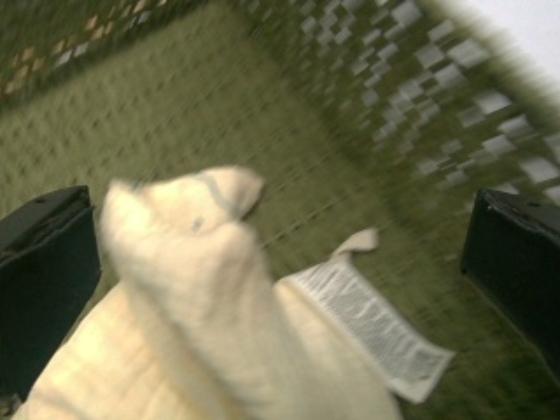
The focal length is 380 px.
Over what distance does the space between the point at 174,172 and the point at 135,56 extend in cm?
9.3

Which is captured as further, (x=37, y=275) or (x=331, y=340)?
(x=331, y=340)

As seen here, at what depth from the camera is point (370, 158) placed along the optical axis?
205mm

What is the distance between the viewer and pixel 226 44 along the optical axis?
0.249 metres

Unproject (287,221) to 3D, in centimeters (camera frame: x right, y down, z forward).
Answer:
(0.4, 0.6, 21.2)

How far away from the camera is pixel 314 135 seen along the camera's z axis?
227 millimetres

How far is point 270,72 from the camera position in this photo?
0.241m

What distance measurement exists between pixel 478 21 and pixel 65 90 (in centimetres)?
27.8

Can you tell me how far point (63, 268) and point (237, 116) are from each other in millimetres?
175

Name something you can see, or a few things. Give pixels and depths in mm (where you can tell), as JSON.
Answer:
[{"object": "cloth", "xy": [209, 322]}, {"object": "white care label", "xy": [375, 329], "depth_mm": 189}]

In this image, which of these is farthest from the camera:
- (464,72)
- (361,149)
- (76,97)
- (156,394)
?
(76,97)

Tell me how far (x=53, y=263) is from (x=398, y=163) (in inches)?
6.11

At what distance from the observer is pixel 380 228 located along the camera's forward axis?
0.208 m

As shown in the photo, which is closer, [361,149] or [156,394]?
[156,394]

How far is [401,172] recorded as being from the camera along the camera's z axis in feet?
0.613

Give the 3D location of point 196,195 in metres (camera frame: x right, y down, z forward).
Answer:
(-0.047, -0.008, 0.211)

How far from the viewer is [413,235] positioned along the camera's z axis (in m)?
0.206

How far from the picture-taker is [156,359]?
7.10 inches
